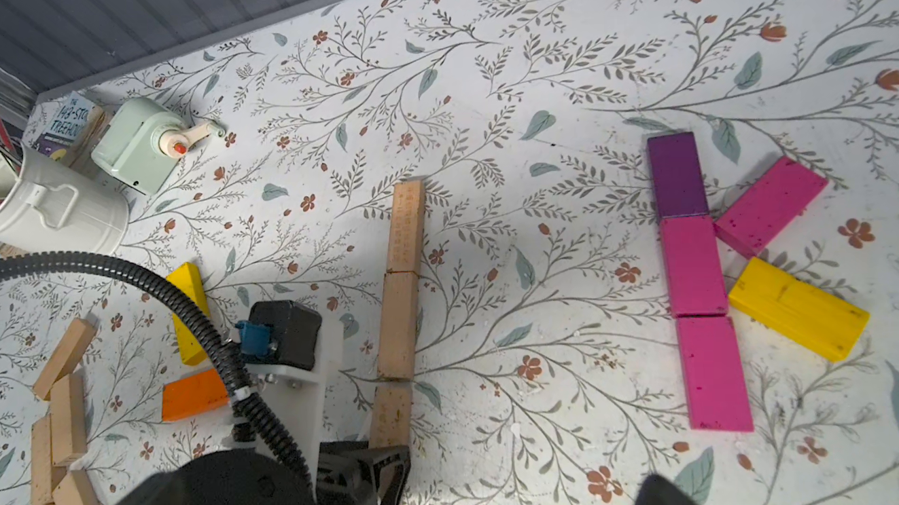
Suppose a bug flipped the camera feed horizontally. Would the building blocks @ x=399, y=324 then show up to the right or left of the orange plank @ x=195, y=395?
left

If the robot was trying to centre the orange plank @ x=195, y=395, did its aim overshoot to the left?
no

